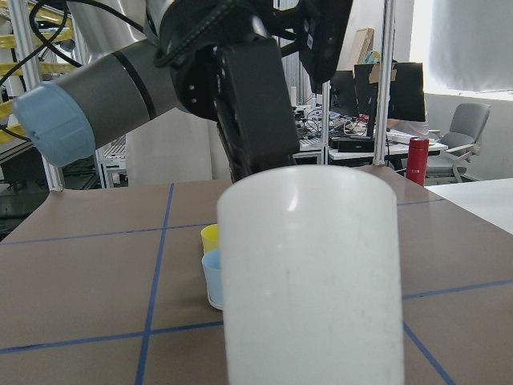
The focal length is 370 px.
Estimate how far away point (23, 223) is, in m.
1.033
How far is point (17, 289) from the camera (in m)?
0.720
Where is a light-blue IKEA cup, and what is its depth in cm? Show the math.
Location: (211, 261)
Endpoints: (210, 251), (214, 307)
Apparent size = sqrt((214 - 210)^2 + (307 - 251)^2) = 56 px
Physical size: about 9.5 cm
Distance = focal length * physical size / apparent size = 370 * 9.5 / 56 = 62.8 cm
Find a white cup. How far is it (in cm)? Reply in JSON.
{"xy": [310, 273], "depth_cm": 17.0}
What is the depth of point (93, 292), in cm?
70.0
